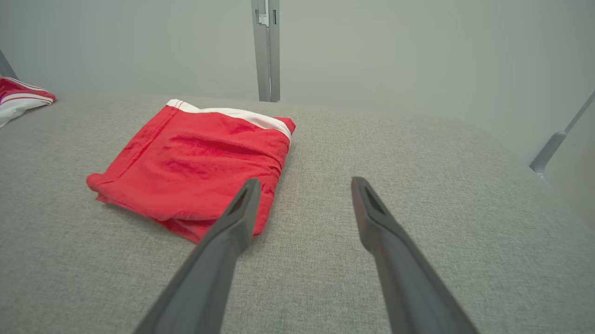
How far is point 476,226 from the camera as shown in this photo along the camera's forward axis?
232 mm

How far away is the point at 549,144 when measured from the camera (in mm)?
756

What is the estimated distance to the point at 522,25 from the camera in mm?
555

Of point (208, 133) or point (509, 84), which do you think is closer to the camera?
point (208, 133)

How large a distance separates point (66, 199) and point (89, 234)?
0.07 m

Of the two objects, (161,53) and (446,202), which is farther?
(161,53)

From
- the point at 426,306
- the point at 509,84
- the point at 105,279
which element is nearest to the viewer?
the point at 426,306

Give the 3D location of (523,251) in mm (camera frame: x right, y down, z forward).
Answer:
(223, 83, 213)

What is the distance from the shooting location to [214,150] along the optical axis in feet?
0.80

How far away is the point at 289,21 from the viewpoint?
0.60 meters

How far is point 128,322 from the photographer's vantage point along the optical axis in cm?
14.6

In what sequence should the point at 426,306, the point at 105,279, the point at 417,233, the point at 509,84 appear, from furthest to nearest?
1. the point at 509,84
2. the point at 417,233
3. the point at 105,279
4. the point at 426,306

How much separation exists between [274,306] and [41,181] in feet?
0.98

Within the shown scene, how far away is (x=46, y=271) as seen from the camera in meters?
0.18

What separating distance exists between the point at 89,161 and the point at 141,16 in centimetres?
56.0

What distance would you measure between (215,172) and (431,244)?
8.56 inches

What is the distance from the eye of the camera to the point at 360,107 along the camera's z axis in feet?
2.39

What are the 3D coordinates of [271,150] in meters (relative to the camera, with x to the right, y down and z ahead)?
(-0.027, -0.017, 0.243)

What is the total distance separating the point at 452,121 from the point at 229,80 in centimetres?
59.8

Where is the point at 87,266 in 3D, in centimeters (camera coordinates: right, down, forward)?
(-17.1, 8.2, 17.9)

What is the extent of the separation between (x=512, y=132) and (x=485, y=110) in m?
0.14

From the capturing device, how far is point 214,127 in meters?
0.26
